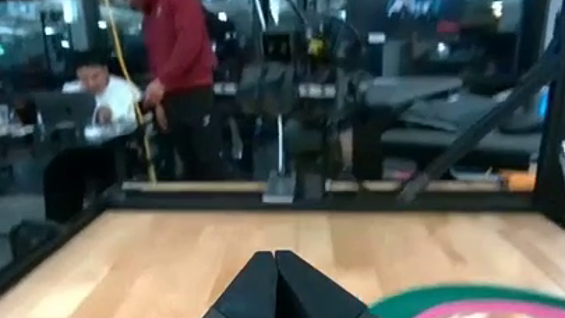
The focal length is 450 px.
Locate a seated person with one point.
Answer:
(98, 92)

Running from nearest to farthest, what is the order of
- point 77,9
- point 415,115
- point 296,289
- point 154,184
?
point 296,289 → point 154,184 → point 415,115 → point 77,9

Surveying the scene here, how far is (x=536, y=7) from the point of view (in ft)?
11.143

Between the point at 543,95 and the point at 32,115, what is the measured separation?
2.199m

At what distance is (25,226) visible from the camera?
2.040ft

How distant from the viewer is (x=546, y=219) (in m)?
0.719

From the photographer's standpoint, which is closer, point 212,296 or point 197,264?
point 212,296

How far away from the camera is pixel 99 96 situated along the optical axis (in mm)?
2480

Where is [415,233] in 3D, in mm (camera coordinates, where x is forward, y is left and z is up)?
(668, -187, -108)

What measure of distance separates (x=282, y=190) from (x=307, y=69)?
0.851ft

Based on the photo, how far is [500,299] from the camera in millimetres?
403

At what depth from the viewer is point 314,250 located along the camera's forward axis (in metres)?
0.611

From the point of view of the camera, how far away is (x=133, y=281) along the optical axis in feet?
1.702

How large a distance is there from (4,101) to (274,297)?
8.901 feet

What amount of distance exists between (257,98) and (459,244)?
1.100 ft

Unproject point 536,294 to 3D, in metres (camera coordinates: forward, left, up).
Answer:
(0.414, -0.220, -0.120)

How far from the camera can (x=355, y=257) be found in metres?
0.588

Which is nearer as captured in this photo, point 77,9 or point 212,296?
point 212,296
